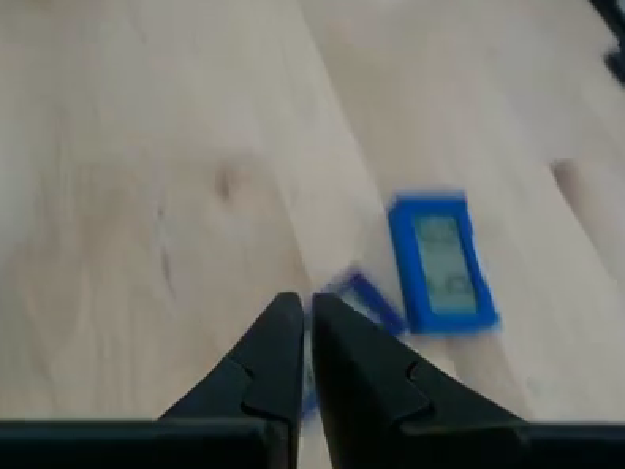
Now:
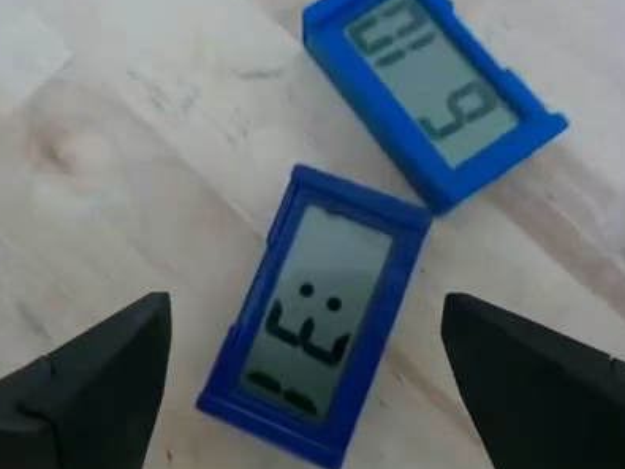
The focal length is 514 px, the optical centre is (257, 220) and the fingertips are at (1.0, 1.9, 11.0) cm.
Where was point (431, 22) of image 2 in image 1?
[457, 237]
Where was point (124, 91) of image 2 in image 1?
[279, 180]
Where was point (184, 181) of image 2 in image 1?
[284, 243]
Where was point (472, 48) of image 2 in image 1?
[472, 260]
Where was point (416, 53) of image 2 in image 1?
[443, 246]
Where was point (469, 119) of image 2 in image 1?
[453, 292]
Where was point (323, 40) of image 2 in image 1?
[399, 215]
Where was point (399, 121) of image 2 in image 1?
[417, 272]
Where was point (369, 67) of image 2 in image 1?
[416, 239]
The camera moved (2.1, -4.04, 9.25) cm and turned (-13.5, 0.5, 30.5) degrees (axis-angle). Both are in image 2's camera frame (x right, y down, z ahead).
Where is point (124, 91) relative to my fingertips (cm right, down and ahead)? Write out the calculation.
Match in image 1: (279, 180)
Lens distortion: small
With the camera's turn undone = (279, 180) rotated by (13.5, -0.5, -30.5) degrees = (219, 55)
Disparity in x = 219 - 124 = 95 px
Pixels from centre = 219 - 257 = -38 px
Depth = (focal length * move right - pixels from centre * move ahead) / disparity = (514 * 2.1 - (-38) * 9.25) / 95 = (1079.4 - (-351.5)) / 95 = 1430.9 / 95 = 15.1 cm
Right of the camera = (x - centre x) * depth / focal length = (124 - 257) * 15.1 / 514 = -3.9 cm
Down from the camera = (y - centre y) * depth / focal length = (91 - 220) * 15.1 / 514 = -3.8 cm
Offset = (right, down, depth) - fingertips = (-3.9, -3.8, 15.1) - (1.0, 1.9, 11.0) = (-4.9, -5.7, 4.1) cm
Between the fingers? no
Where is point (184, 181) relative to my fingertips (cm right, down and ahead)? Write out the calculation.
Match in image 1: (284, 243)
Lens distortion: small
With the camera's turn undone = (284, 243) rotated by (13.5, -0.5, -30.5) degrees = (256, 110)
Disparity in x = 256 - 184 = 72 px
Pixels from centre = 256 - 257 = -1 px
Depth = (focal length * move right - pixels from centre * move ahead) / disparity = (514 * 2.1 - (-1) * 9.25) / 72 = (1079.4 - (-9.25)) / 72 = 1088.65 / 72 = 15.1 cm
Right of the camera = (x - centre x) * depth / focal length = (184 - 257) * 15.1 / 514 = -2.1 cm
Down from the camera = (y - centre y) * depth / focal length = (181 - 220) * 15.1 / 514 = -1.1 cm
Offset = (right, down, depth) - fingertips = (-2.1, -1.1, 15.1) - (1.0, 1.9, 11.0) = (-3.1, -3.0, 4.1) cm
Between the fingers? no
